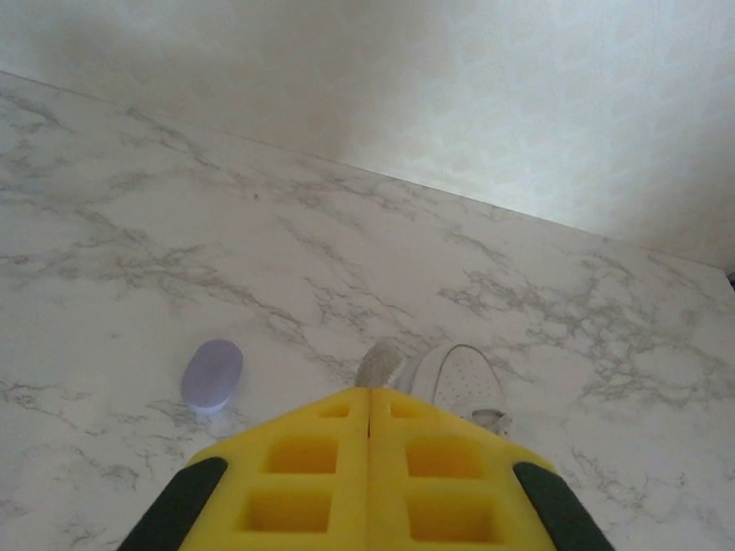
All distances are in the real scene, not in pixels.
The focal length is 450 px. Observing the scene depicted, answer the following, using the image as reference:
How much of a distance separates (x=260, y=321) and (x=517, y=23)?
1.231ft

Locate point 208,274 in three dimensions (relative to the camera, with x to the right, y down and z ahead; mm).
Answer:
(-151, 1, 431)

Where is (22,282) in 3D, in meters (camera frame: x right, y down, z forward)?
(-0.285, 0.008, 0.369)

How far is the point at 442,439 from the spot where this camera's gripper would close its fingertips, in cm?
2.7

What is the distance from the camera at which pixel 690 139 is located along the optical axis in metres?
0.536

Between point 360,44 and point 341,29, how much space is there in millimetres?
23

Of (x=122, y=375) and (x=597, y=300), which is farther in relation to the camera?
(x=597, y=300)

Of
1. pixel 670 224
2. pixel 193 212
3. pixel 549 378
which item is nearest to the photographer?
pixel 193 212

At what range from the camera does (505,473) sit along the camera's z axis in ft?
0.202

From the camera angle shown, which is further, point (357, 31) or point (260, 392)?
point (357, 31)

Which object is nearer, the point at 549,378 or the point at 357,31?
the point at 357,31

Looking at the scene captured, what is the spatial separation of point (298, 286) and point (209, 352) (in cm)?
12.1

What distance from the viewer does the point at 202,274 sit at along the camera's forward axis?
42.9cm

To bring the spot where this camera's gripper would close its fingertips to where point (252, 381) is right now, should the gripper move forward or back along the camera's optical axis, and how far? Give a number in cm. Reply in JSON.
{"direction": "forward", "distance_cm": 29.4}

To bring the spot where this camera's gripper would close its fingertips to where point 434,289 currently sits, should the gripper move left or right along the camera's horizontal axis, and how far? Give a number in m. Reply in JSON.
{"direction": "right", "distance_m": 0.078}

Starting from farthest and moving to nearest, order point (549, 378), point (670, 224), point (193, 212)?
point (670, 224) > point (549, 378) > point (193, 212)

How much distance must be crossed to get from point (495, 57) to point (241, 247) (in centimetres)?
32.3

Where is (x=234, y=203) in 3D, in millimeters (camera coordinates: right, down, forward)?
(-142, -76, 487)

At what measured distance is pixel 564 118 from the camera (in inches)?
20.25

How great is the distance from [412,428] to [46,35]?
22.03 inches

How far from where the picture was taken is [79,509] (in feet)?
0.993

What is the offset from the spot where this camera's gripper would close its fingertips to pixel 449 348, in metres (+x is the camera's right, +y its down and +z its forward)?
(0.077, 0.040, 0.326)

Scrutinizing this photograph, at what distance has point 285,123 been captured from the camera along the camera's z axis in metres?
0.527

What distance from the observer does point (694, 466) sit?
504 mm

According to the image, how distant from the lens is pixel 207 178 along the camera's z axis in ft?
1.615

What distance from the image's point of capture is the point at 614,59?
0.454 metres

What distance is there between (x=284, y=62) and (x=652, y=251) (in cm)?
62.7
